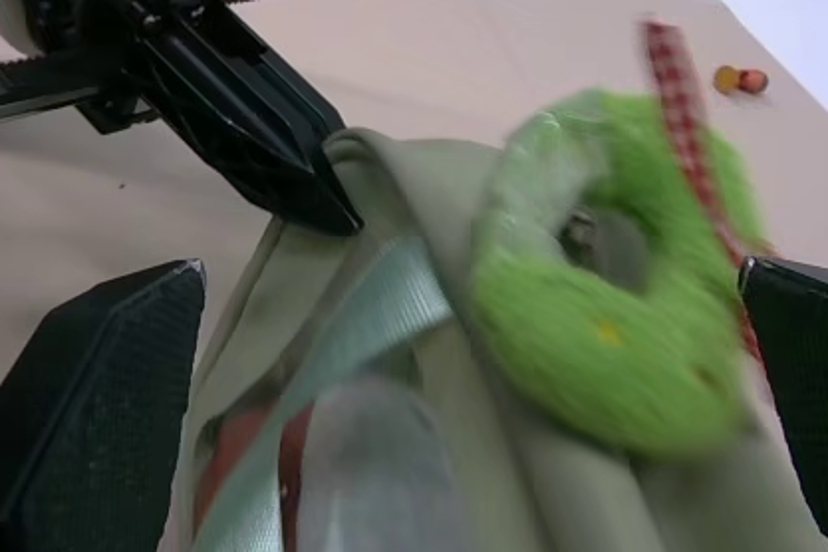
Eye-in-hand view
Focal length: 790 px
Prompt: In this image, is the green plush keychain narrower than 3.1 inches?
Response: Yes

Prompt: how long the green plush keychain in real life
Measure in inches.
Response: 2.6 inches

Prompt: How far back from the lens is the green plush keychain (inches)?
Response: 4.7 inches

